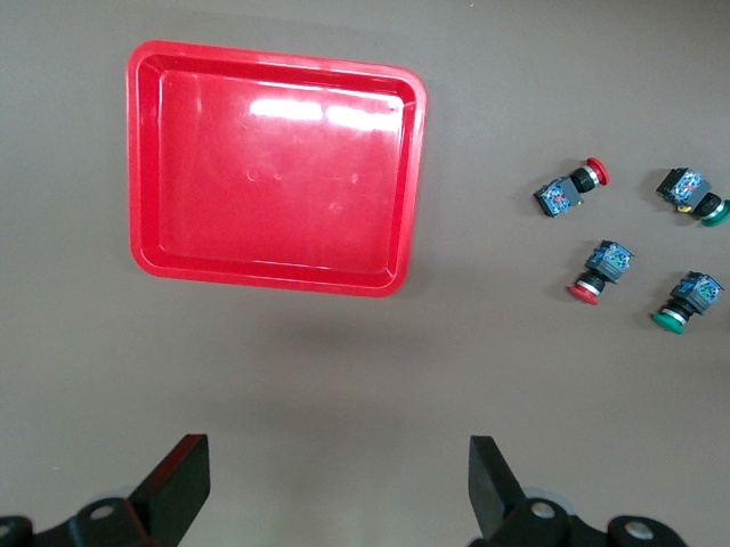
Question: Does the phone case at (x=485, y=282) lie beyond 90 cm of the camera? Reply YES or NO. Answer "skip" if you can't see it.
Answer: skip

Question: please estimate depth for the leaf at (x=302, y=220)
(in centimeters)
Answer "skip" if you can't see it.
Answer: skip

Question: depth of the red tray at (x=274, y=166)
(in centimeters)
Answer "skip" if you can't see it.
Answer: 53.0 cm

